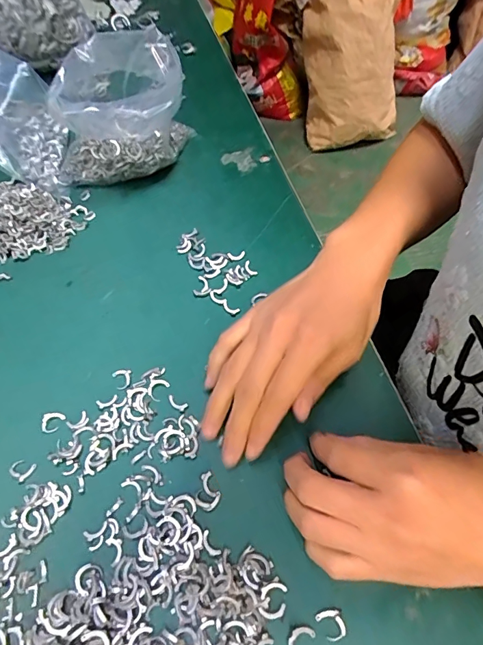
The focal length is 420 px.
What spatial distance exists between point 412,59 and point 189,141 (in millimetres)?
1722

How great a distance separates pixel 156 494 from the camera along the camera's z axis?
0.249 m

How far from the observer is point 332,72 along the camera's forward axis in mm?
1452

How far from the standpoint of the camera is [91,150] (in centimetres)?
37.7

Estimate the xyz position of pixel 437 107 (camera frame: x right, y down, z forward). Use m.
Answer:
(0.151, -0.166, 0.327)

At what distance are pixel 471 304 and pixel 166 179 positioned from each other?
0.949 ft

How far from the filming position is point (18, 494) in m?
0.251

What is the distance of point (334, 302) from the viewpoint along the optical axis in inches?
9.85

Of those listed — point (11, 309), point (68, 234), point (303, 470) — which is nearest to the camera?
point (303, 470)

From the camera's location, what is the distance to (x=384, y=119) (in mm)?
1551

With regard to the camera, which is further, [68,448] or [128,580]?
[68,448]

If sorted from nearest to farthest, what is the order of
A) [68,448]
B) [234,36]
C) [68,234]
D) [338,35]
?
[68,448] < [68,234] < [338,35] < [234,36]

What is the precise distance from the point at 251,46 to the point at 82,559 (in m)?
1.727

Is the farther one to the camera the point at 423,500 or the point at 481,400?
the point at 481,400

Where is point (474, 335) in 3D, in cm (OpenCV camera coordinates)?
(12.3, 0.7, 22.3)

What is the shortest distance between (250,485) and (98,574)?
93mm

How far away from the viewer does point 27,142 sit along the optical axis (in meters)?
0.416

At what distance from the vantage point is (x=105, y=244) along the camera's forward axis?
359 millimetres

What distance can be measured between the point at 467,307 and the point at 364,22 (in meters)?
1.513

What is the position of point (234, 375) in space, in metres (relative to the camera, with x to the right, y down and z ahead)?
(-0.004, 0.032, 0.255)

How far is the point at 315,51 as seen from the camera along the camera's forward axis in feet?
4.763

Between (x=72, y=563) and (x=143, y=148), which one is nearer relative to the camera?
(x=72, y=563)

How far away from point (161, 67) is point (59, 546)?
1.182 ft
